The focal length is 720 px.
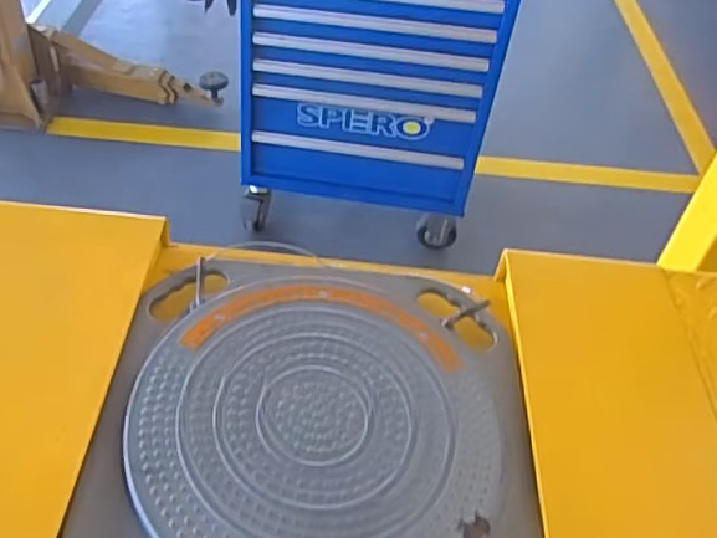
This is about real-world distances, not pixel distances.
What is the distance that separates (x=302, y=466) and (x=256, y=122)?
1575mm

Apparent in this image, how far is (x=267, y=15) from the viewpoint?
1853 mm

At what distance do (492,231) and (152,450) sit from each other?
5.509ft

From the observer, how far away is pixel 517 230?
2.130m

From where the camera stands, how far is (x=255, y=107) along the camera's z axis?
202.3 cm

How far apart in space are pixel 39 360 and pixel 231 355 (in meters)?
0.184

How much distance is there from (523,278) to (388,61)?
4.119 ft

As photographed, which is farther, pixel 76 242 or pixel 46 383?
pixel 76 242

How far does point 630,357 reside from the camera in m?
0.771

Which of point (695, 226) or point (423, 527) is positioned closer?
point (423, 527)

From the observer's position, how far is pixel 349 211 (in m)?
2.397

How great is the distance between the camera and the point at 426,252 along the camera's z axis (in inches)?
92.11

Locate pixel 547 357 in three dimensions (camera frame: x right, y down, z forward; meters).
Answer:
(0.189, 0.088, 0.784)

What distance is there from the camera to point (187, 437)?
2.103 ft

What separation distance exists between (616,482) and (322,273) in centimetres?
34.4

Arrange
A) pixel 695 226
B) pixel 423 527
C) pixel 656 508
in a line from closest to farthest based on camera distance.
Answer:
pixel 423 527
pixel 656 508
pixel 695 226

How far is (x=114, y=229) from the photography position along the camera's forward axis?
0.813 meters

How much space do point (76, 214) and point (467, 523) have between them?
537 mm

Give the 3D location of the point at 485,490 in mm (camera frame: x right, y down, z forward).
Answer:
(102, 184, 642)

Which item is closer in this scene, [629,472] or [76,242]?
[629,472]

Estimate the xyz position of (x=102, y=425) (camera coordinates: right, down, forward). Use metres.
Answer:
(-0.235, 0.142, 0.646)

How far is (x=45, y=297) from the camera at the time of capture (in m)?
0.727

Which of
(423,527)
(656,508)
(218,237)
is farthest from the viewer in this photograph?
(218,237)
